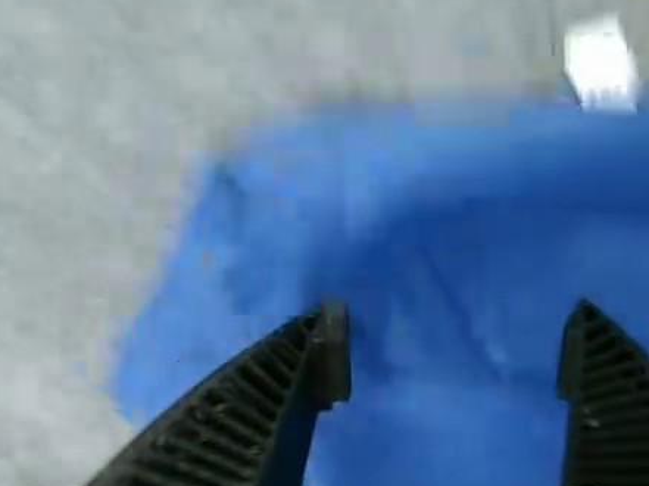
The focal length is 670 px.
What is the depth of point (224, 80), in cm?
16.3
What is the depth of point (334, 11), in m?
0.162
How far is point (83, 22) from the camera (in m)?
0.160
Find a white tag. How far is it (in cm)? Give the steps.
Position in the image: (599, 64)
Edges: (568, 78), (633, 57)
Span in the image = sqrt((633 - 568)**2 + (78 - 57)**2) = 68 px
Actual span ~ 1.7 cm
Depth = focal length * actual span / span in the image = 670 * 1.7 / 68 = 16.8 cm
